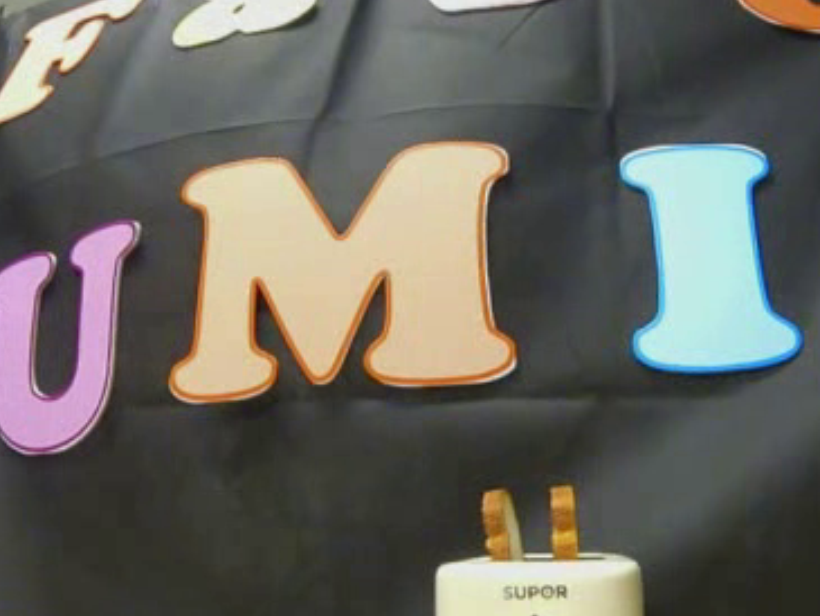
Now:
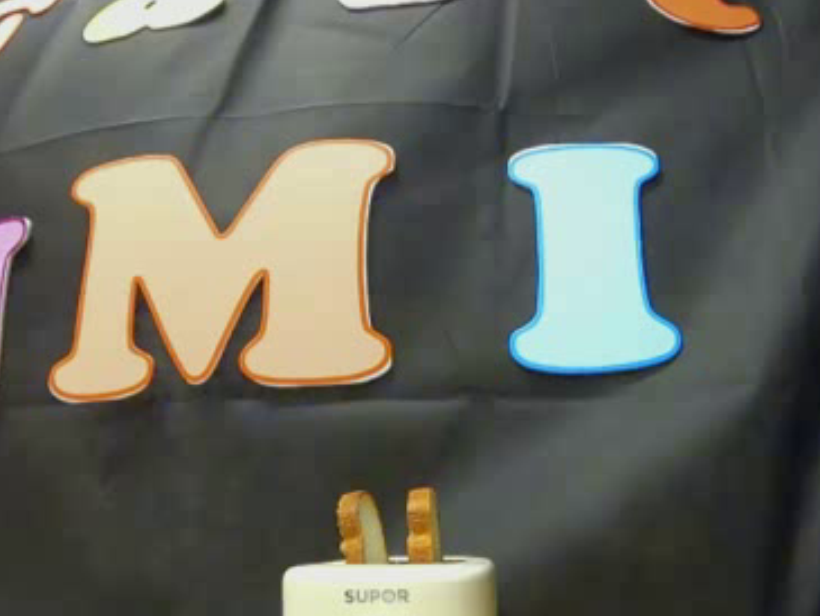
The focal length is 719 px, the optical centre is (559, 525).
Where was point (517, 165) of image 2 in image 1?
[629, 166]
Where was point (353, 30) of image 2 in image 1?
[451, 33]
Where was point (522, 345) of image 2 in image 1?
[644, 344]
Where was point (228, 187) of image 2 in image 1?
[342, 190]
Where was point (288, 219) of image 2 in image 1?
[406, 220]
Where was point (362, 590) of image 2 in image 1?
[521, 586]
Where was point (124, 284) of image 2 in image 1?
[243, 286]
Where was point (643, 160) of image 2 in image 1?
[753, 161]
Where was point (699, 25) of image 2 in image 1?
[792, 26]
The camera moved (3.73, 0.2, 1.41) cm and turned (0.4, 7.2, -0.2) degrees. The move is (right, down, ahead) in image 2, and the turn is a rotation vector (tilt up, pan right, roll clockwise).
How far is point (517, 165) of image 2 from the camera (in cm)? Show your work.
Match in image 1: (629, 166)
Lens distortion: too large to triangulate
Depth by eye: about 71.4 cm
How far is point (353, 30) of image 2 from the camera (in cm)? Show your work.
Match in image 1: (451, 33)
Lens distortion: too large to triangulate
Depth by eye: about 70.4 cm
